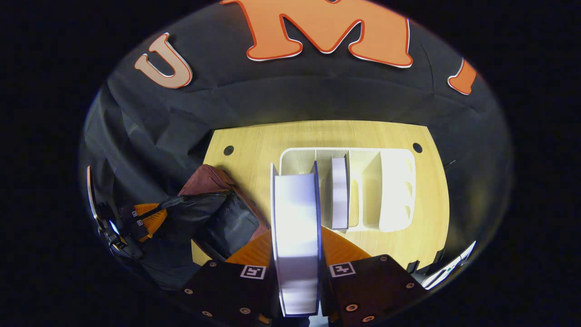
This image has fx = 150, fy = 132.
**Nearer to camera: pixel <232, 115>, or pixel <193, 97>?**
The closer one is pixel <193, 97>.

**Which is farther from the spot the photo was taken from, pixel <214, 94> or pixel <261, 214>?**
Probably pixel <261, 214>.

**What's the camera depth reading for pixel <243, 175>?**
56.3 centimeters.

